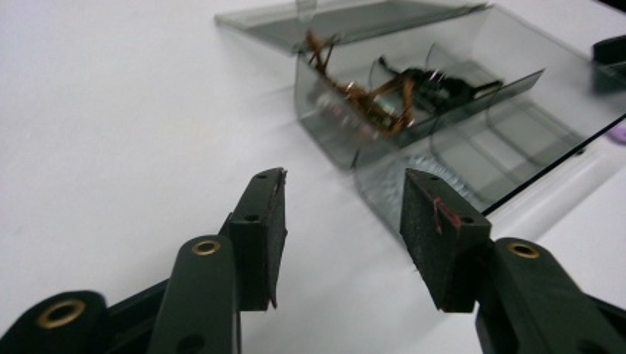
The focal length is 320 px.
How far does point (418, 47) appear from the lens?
231mm

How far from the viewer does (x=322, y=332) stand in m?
0.131

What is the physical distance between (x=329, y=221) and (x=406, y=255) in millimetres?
41

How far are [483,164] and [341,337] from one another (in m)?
0.139

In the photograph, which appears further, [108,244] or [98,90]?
[98,90]

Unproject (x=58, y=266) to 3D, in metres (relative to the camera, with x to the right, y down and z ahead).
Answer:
(-0.106, 0.037, 0.132)

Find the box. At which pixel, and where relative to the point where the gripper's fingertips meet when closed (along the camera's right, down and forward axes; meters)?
[473,154], offset (0.093, -0.022, 0.091)

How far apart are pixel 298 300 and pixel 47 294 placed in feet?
0.327

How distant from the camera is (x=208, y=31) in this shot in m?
0.252

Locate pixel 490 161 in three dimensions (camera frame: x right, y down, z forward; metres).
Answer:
(0.113, -0.010, 0.203)

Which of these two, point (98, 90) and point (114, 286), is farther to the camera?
point (98, 90)

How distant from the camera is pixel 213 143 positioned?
0.602ft

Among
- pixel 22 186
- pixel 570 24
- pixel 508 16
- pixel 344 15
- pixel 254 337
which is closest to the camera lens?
pixel 254 337

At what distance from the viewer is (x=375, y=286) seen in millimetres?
145

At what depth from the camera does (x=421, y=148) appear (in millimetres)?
197

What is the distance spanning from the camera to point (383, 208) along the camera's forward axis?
0.536ft

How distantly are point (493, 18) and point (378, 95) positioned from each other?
0.443ft

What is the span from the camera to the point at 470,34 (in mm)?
256
